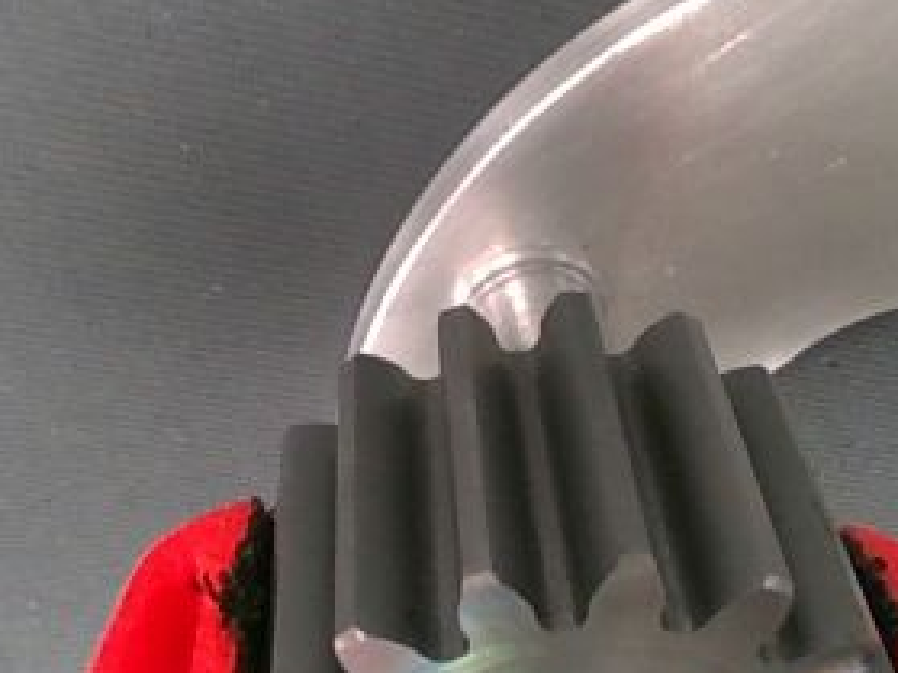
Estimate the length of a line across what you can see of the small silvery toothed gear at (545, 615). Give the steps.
Actual size ~ 3.6 cm
Edges: (278, 615), (867, 615)
Size in pixels = 867 - 278 = 589 px
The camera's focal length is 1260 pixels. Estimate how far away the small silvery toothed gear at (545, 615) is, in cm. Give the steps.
Depth = focal length * actual size / size in pixels = 1260 * 3.6 / 589 = 7.7 cm
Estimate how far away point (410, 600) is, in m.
0.07
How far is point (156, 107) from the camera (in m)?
0.12
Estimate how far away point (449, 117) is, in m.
0.13
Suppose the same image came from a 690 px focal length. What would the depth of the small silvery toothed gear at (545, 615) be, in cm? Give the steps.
Depth = focal length * actual size / size in pixels = 690 * 3.6 / 589 = 4.2 cm
